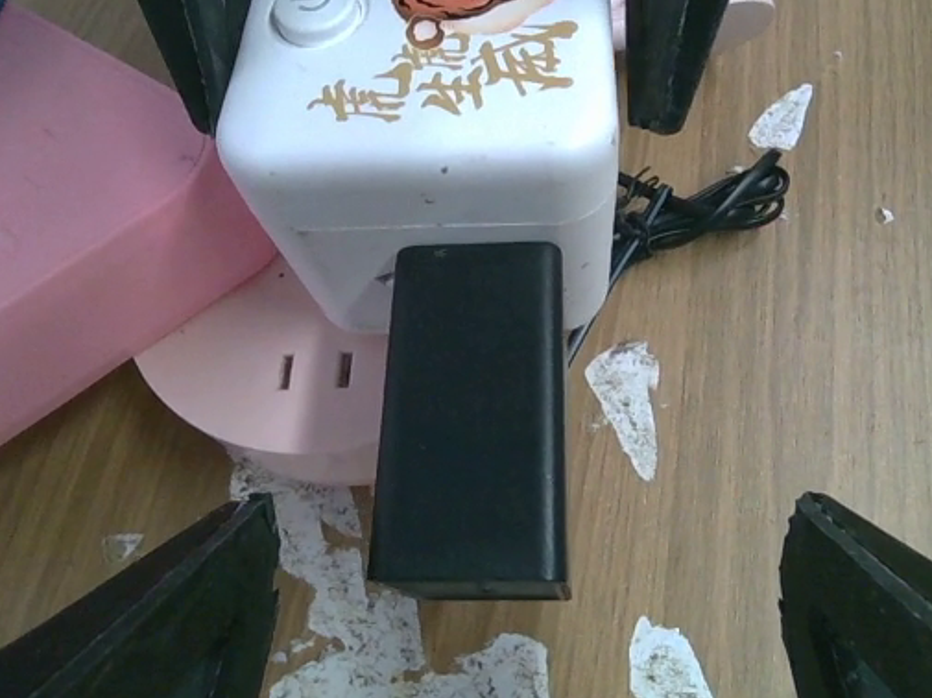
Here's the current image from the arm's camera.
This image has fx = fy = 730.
[request] Scanning the image from left to right, is the round pink disc passed before the white tiger-print cube at column 425, row 39?
(A) yes
(B) no
[reply] (A)
[request] Which way, right or left, is the wrong direction to pan the camera to centre the round pink disc?
(A) right
(B) left
[reply] (A)
[request] Sorting objects by depth in ascending order, with depth measured from the camera, which comes last, the round pink disc or the white tiger-print cube at column 425, row 39?
(A) the round pink disc
(B) the white tiger-print cube
[reply] (A)
